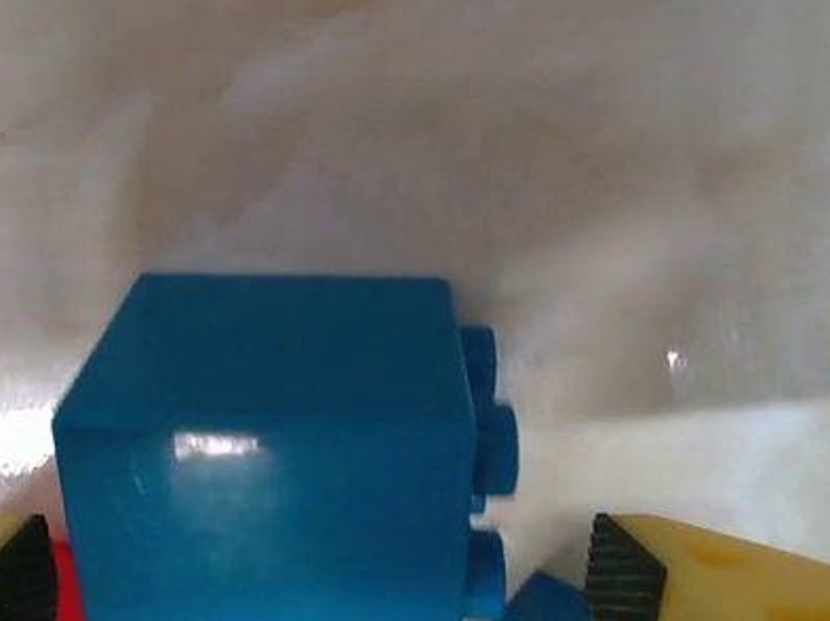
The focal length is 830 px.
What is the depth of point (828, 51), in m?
0.088
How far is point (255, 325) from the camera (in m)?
0.091
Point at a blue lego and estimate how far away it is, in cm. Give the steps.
Location: (283, 445)
Opposite edges: (59, 473), (514, 481)
Span in pixels = sqrt((514 - 59)^2 + (481 - 473)^2) = 455 px
Actual span: about 4.4 cm
Depth = focal length * actual span / span in pixels = 830 * 4.4 / 455 = 8.0 cm
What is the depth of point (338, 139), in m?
0.095
